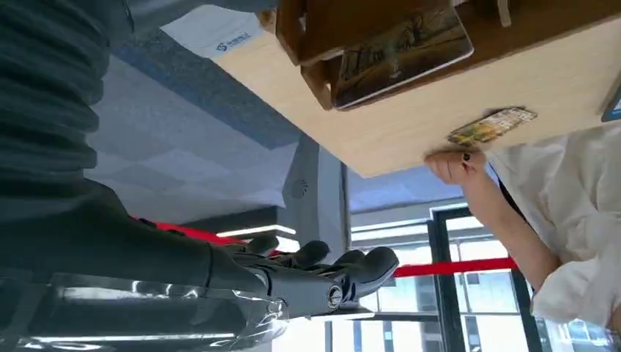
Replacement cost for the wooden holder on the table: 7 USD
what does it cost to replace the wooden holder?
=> Replacing the wooden holder costs 7 USD.
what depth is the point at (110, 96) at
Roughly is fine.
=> About 162 cm from the camera.
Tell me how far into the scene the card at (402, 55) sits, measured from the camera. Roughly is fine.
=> Roughly 13 cm.
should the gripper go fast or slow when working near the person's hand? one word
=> Slow
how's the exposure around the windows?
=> Very bright, partly blown out
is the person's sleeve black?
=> No, it's white
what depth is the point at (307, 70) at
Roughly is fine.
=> About 19 cm.
